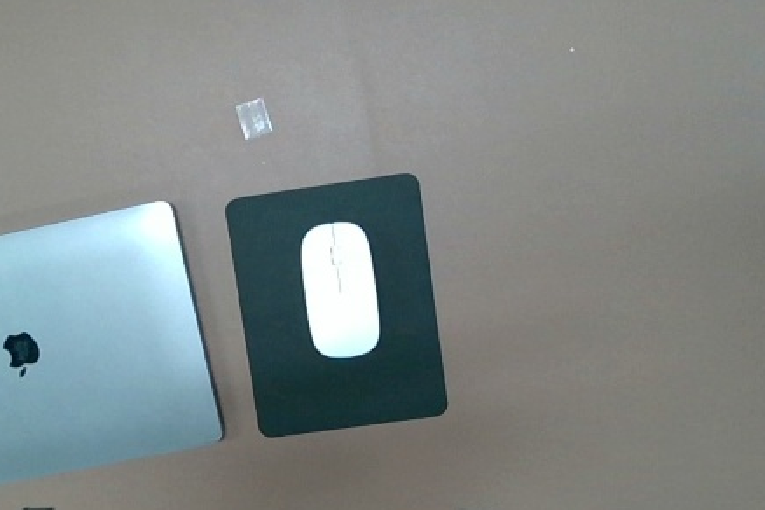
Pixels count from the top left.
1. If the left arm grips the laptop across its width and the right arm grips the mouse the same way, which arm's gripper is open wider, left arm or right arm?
left arm
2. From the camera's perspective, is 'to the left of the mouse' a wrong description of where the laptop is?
no
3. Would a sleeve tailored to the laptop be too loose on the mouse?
yes
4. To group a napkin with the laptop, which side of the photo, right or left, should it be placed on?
left
